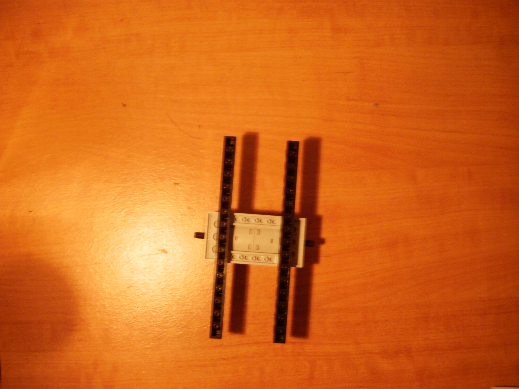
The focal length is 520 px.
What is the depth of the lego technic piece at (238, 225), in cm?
34.8
